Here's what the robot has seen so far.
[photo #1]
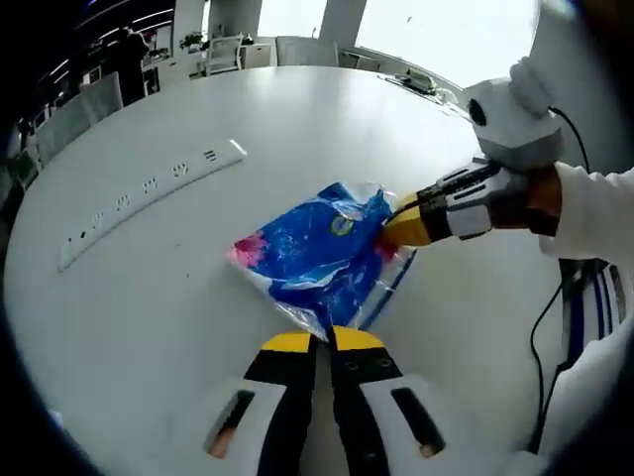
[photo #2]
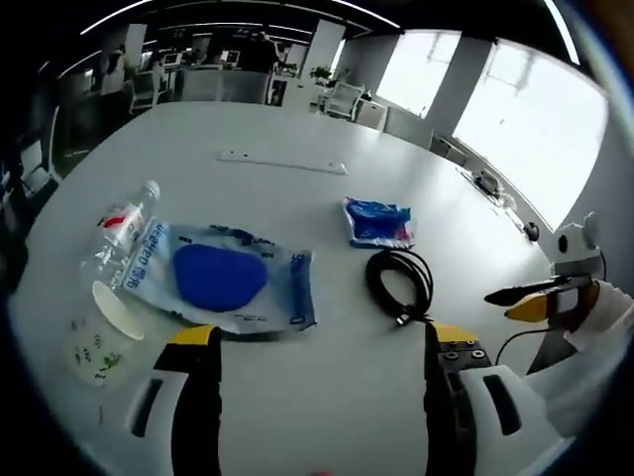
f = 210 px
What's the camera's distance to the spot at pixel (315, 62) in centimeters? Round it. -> 408
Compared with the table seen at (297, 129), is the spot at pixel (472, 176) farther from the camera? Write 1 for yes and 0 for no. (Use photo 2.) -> 1
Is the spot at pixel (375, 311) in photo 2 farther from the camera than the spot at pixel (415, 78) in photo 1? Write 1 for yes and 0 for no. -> 0
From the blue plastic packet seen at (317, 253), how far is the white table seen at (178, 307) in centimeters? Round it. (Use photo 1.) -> 11
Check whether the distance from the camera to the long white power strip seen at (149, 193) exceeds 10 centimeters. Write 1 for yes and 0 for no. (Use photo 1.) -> 1
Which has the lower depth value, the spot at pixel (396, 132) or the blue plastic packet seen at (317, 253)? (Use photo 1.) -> blue plastic packet seen at (317, 253)
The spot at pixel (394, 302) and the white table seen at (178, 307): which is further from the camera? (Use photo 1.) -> spot at pixel (394, 302)
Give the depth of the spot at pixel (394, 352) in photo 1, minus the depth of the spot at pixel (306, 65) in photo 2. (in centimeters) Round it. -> -396
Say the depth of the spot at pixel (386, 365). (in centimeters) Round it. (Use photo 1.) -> 7
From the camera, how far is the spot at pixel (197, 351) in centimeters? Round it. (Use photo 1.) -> 10
